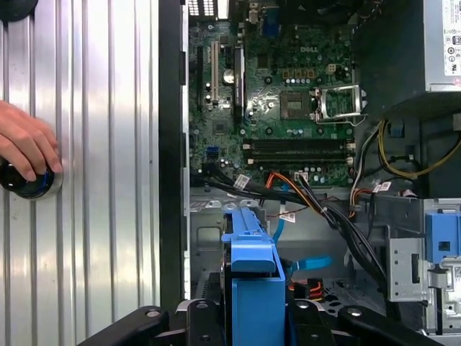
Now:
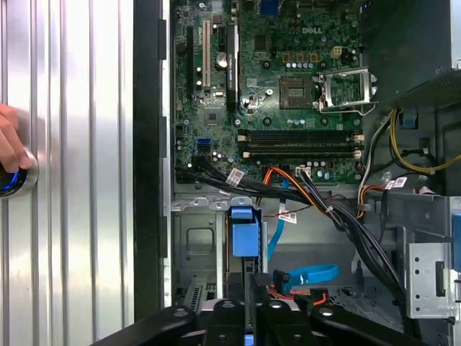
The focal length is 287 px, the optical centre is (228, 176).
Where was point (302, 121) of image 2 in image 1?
[300, 131]
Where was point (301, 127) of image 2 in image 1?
[299, 136]
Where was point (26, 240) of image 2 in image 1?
[52, 237]
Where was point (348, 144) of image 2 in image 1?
[342, 152]
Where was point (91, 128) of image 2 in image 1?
[110, 135]
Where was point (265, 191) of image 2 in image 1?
[267, 194]
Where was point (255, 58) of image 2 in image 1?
[258, 74]
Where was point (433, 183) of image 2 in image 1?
[418, 186]
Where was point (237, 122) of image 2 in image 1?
[242, 131]
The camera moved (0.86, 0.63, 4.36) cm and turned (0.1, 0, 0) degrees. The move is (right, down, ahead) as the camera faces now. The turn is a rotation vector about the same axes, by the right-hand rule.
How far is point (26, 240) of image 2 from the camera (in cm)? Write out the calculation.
Match in image 1: (52, 237)
Lens distortion: small
With the camera's turn undone = (52, 237) rotated by (-0.1, 0, 0) degrees = (52, 238)
Parallax in x = 52 − 26 = 26 px
Pixels from centre = 52 − 228 = -176 px
Depth = (focal length × move right − pixels from centre × move ahead) ÷ parallax = (287 × 0.86 − (-176) × 4.36) ÷ 26 = (246.82 − (-767.36)) ÷ 26 = 1014.18 ÷ 26 = 39.0 cm
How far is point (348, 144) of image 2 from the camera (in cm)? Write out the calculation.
Match in image 1: (342, 152)
Lens distortion: small
With the camera's turn undone = (342, 152) rotated by (-0.1, 0, 0) degrees = (342, 153)
Parallax in y = 153 − 144 = 9 px, too small to triangulate
Depth by eye ≈ 36.4 cm
